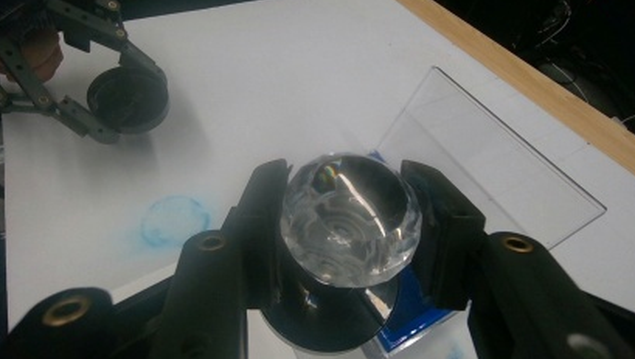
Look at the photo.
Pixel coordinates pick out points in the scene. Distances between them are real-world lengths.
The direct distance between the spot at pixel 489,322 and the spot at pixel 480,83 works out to 387 millimeters.
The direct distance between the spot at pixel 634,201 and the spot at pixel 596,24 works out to 1744 millimeters.
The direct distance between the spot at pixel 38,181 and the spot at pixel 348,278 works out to 289 millimeters.
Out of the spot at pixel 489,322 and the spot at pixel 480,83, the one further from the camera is the spot at pixel 480,83.
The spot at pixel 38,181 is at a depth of 260 millimeters.
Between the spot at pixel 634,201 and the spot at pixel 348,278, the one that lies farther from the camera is the spot at pixel 634,201.
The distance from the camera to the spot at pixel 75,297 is 60 millimeters.
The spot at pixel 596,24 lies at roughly 1538 millimeters from the camera.
